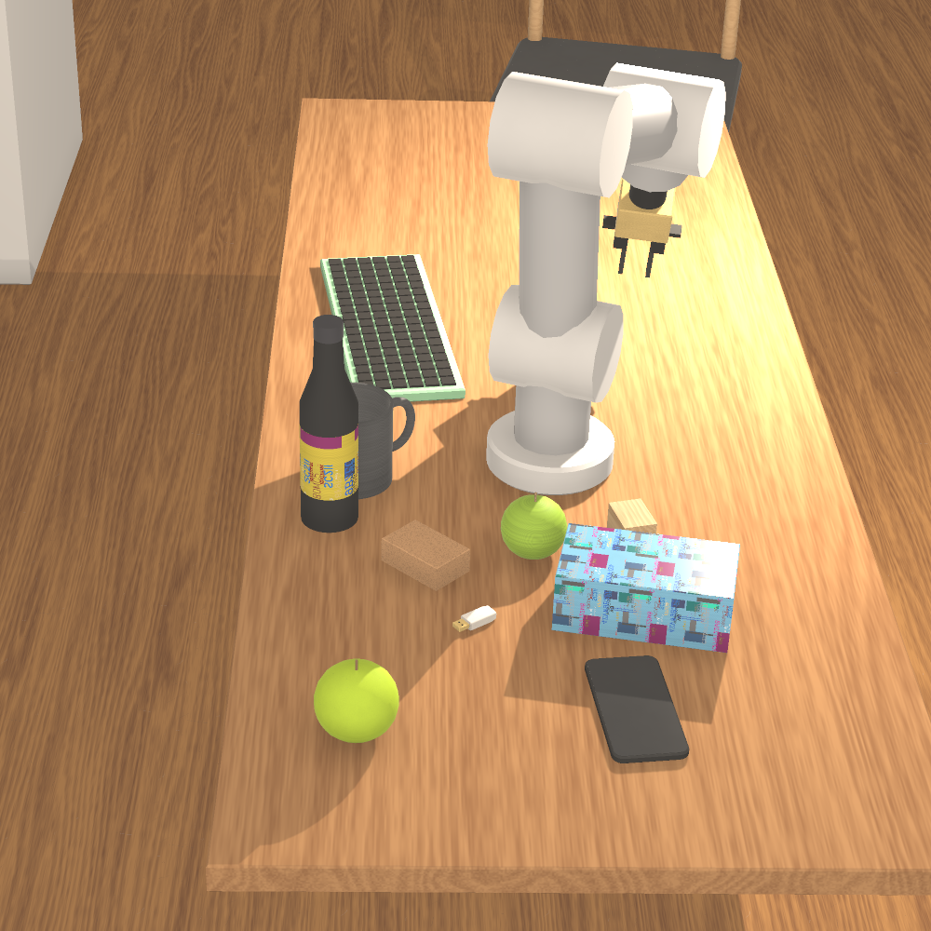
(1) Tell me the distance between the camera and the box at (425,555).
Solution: 201 centimeters
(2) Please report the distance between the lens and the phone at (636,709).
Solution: 185 centimeters
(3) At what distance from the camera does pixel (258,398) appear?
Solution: 366 centimeters
